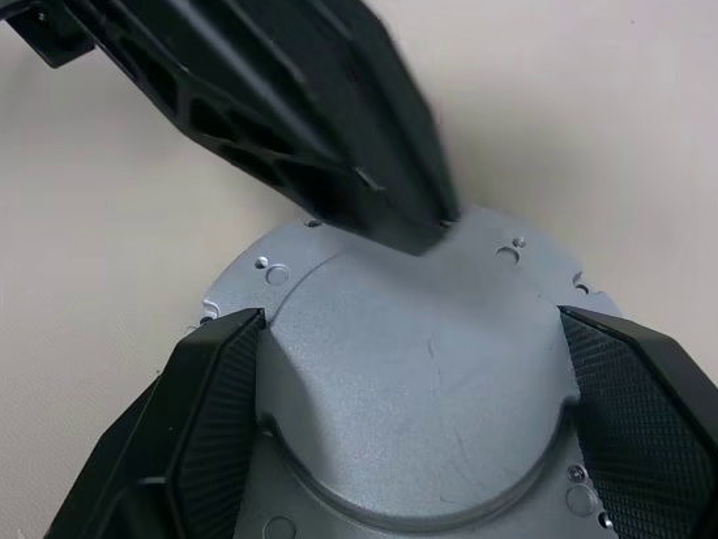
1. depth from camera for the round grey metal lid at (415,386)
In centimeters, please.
9.3 centimeters
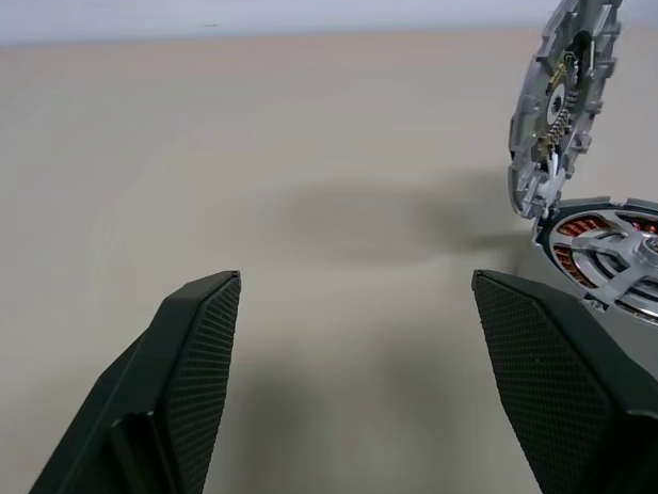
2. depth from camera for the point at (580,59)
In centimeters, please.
15.6 centimeters
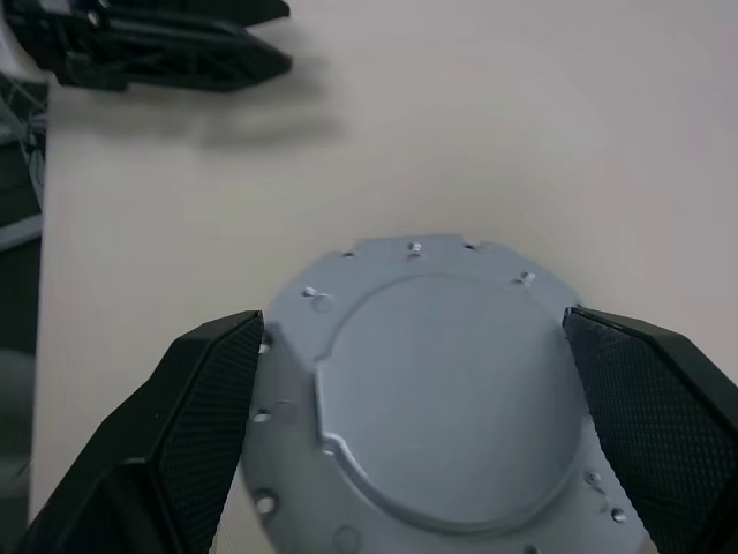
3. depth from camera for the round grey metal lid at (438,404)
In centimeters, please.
9.0 centimeters
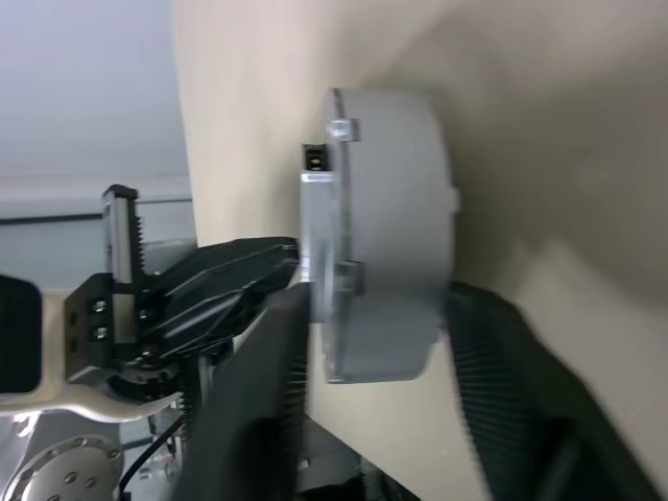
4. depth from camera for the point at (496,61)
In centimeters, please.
10.2 centimeters
